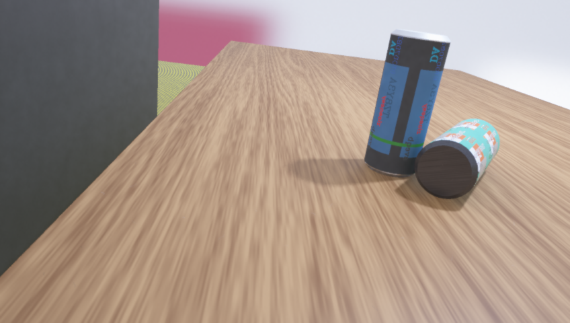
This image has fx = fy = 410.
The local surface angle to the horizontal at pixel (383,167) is 90 deg.
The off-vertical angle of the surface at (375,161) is 0 deg.
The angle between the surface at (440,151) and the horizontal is 90 deg.
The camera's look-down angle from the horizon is 21 deg.
